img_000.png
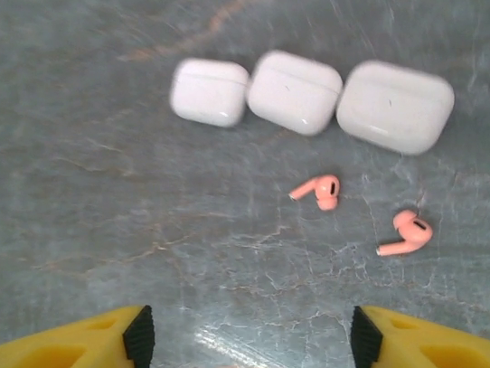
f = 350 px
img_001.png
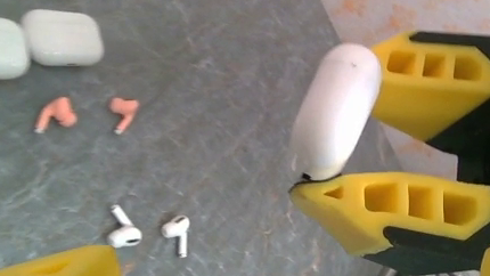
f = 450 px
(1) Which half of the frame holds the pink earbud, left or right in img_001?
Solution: Left
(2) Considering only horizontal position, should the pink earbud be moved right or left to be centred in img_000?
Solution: Left
